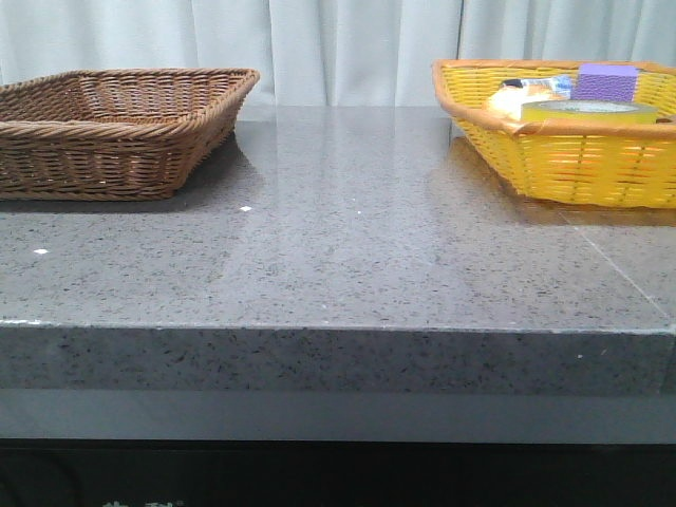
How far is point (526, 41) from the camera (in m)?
0.820
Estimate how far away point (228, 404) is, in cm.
29.4
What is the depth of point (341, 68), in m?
0.812
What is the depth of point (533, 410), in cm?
29.3
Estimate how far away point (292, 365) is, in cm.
26.0
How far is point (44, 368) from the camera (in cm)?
26.3
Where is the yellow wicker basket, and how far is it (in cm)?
(621, 163), 34.5 cm
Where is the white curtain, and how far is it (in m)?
(302, 53), 0.799 m
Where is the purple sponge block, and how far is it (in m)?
(590, 82), 0.591 m
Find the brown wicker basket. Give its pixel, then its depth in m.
(77, 134), 0.351 m
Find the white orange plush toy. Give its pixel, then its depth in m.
(506, 101), 0.582 m
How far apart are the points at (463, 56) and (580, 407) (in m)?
0.646
